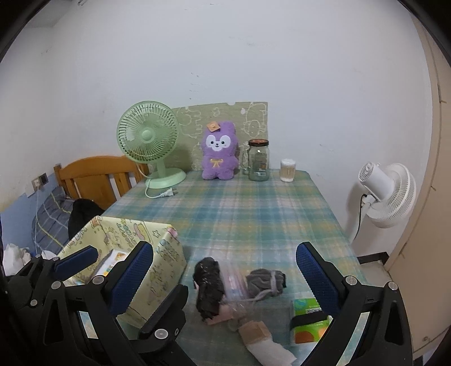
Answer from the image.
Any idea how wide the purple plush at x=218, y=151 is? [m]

0.129 m

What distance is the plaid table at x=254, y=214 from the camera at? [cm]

44.3 cm

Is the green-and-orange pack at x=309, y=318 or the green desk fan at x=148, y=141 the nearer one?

The green-and-orange pack

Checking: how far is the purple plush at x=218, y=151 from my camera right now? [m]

0.613 m

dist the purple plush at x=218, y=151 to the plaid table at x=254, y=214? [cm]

28.5 cm

